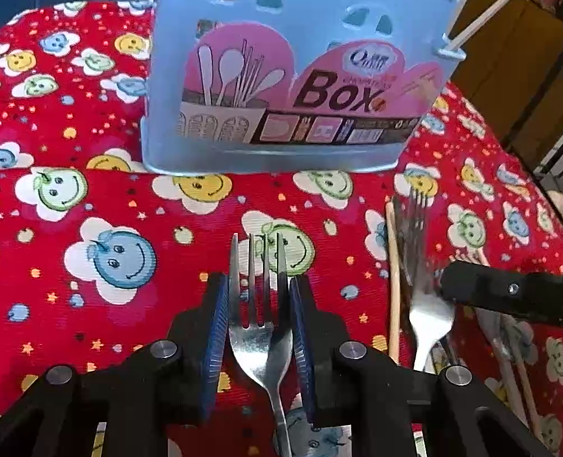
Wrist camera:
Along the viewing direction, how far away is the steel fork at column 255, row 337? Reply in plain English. 13.0 cm, roughly.
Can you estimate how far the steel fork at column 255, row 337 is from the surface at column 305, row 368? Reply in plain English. Somewhere around 5.1 cm.
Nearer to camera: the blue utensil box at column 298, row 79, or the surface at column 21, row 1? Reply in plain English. The blue utensil box at column 298, row 79.
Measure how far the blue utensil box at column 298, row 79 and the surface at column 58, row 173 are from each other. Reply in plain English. It comes to 13.2 cm.
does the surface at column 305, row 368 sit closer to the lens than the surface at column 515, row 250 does Yes
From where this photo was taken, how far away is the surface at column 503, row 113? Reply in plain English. I'd say 83.1 cm.
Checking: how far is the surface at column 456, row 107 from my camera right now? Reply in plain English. Approximately 37.8 cm.
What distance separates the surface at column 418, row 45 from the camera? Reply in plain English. Maybe 15.8 cm.
